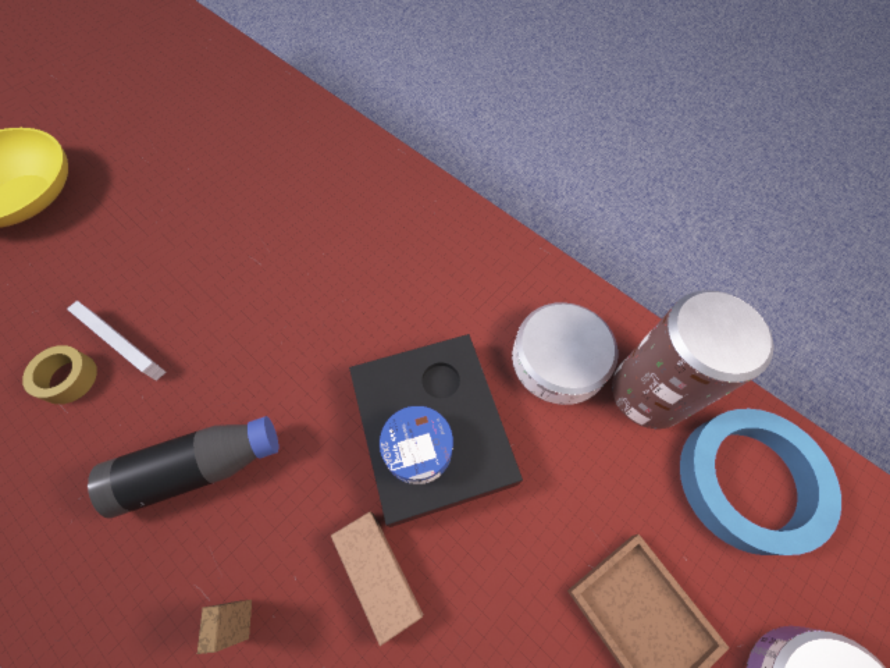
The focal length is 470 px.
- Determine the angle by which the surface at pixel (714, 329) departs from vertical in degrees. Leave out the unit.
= 90
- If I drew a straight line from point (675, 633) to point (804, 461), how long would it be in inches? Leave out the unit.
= 7
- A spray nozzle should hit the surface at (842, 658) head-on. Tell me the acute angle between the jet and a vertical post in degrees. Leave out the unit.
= 0
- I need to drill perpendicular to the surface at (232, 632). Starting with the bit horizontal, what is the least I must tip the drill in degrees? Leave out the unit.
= 0
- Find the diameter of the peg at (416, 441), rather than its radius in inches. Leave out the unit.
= 2
